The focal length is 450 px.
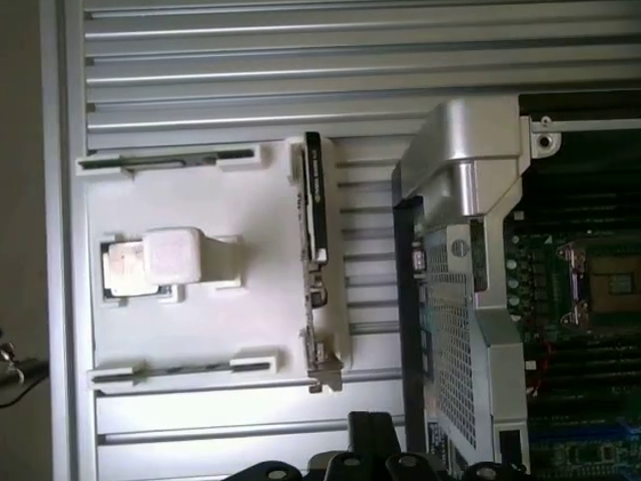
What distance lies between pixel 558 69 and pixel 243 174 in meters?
0.284

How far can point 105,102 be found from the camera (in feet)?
1.281

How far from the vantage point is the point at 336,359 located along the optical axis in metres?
0.314

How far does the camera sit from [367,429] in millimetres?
133

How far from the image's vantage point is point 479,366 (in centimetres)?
21.7

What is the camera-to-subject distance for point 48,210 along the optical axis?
1.259ft

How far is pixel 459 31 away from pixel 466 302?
0.267 metres

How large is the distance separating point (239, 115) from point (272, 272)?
136 millimetres

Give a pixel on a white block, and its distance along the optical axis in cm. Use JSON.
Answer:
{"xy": [176, 257], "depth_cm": 22.8}

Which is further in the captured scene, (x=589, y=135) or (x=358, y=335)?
(x=358, y=335)

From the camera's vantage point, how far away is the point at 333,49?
390 mm

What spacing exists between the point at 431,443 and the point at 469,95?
290 mm

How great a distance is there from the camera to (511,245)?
0.362m

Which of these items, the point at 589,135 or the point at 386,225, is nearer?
the point at 589,135

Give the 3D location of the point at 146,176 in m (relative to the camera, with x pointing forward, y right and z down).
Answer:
(0.376, -0.142, -0.052)

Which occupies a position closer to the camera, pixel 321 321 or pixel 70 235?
pixel 321 321

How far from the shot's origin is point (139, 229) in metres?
0.372

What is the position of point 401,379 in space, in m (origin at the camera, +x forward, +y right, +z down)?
(0.370, 0.068, 0.117)
